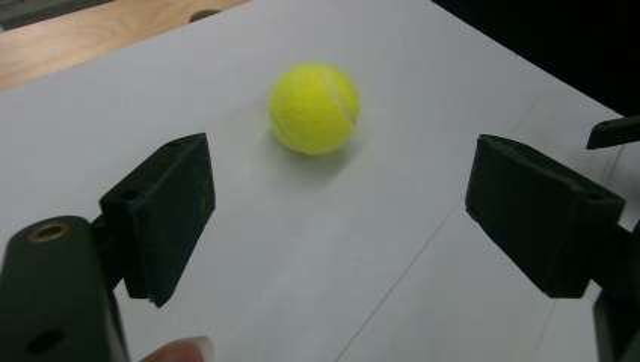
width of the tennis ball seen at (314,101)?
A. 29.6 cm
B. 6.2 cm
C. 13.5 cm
B. 6.2 cm
